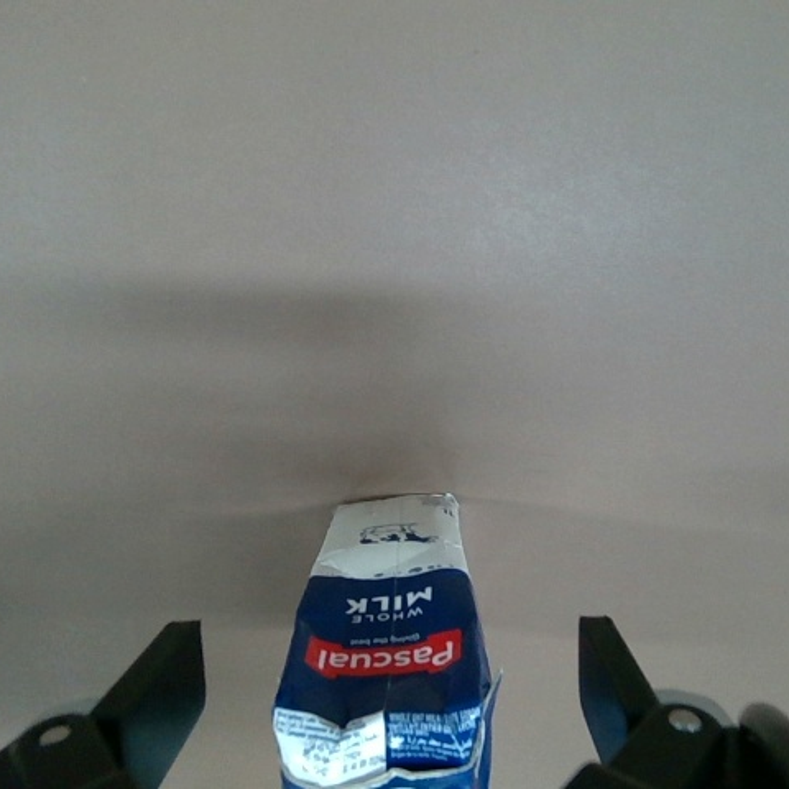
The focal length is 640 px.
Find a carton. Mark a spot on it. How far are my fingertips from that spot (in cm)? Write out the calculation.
Where the fingertips would meet: at (390, 628), depth: about 16.4 cm
Carton: at (387, 689), depth: about 20.3 cm
Forward = object depth - fingertip depth = 20.3 - 16.4 = 3.9 cm
Right of the fingertips: about -0.4 cm
Down from the fingertips: about 3.4 cm
Distance = sqrt(forward^2 + right^2 + down^2) = sqrt(3.9^2 + (-0.4)^2 + 3.4^2) = 5.2 cm
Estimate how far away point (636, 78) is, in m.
0.336
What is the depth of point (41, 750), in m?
0.099
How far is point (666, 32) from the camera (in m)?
0.331
